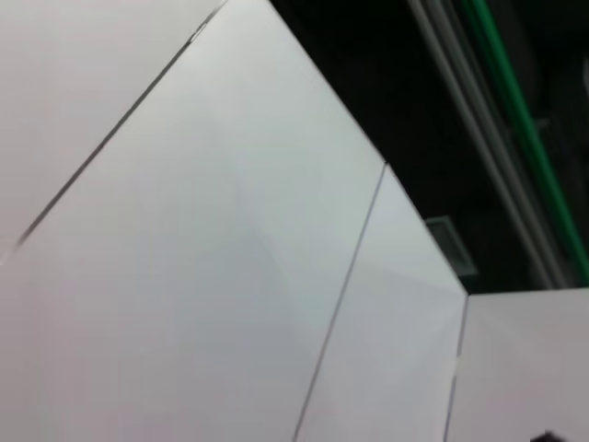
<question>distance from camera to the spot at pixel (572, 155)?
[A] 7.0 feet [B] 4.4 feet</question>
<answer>[A] 7.0 feet</answer>
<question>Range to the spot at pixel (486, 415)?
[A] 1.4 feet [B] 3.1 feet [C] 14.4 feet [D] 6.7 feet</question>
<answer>[B] 3.1 feet</answer>
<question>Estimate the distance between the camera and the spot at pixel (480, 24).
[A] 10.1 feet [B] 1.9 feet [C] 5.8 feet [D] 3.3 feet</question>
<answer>[C] 5.8 feet</answer>
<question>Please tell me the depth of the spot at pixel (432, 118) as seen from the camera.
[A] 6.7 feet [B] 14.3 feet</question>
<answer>[A] 6.7 feet</answer>
